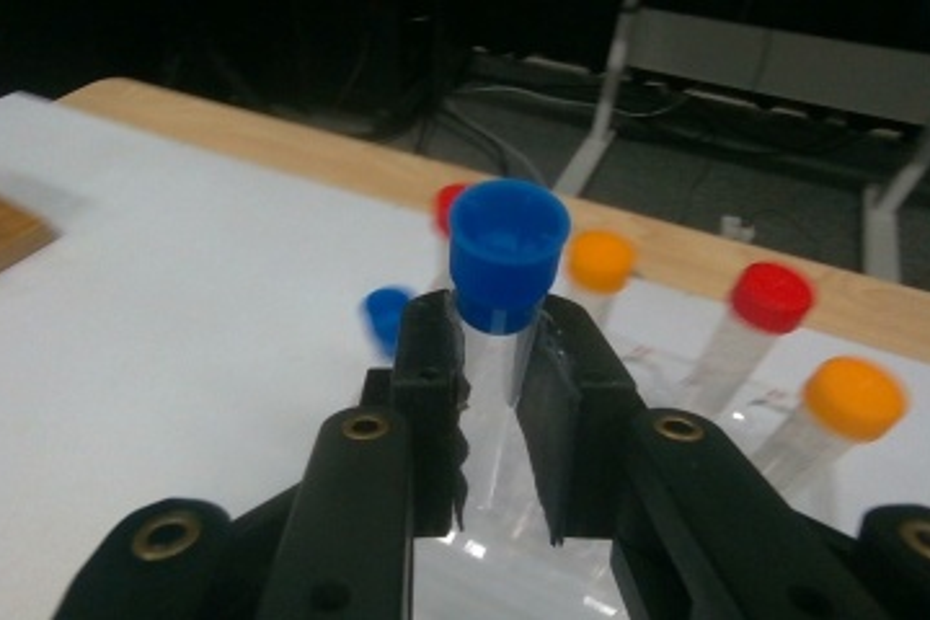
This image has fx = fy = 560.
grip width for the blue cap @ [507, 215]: 0.5 inches
